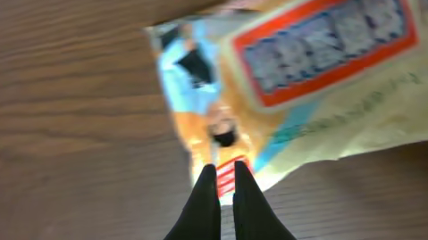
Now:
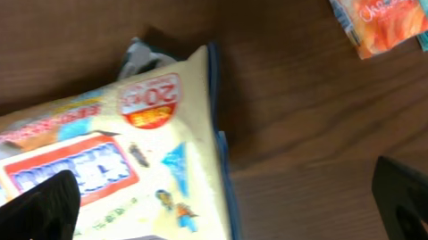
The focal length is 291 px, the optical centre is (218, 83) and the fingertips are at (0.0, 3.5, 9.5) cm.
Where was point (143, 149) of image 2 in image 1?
out of view
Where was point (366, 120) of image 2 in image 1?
out of view
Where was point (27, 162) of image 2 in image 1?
[267, 26]
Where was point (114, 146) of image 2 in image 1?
out of view
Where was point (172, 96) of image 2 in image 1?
out of view
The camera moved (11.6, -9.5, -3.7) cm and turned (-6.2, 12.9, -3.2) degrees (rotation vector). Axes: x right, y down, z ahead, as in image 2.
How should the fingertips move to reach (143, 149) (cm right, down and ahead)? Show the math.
Same point in image 1: out of view, so can't triangulate
Depth by eye ≈ 17.7 cm
Right of the camera = (x − centre x) × depth / focal length = (143 − 218) × 17.7 / 291 = -4.6 cm
Down from the camera = (y − centre y) × depth / focal length = (149 − 83) × 17.7 / 291 = 4.0 cm
Offset = (right, down, depth) − fingertips = (-4.6, 4.0, 17.7) − (0.0, 3.5, 9.5) = (-4.6, 0.5, 8.2) cm
If I closed now, would that point be between the fingertips? no
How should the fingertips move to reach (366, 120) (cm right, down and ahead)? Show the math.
Same point in image 1: out of view, so can't triangulate
Depth by eye ≈ 24.5 cm
Right of the camera ≈ 12.6 cm
Down from the camera ≈ 3.2 cm
Offset = (right, down, depth) − fingertips = (12.6, 3.2, 24.5) − (0.0, 3.5, 9.5) = (12.6, -0.3, 15.0) cm
If I closed now, would that point be between the fingertips? no
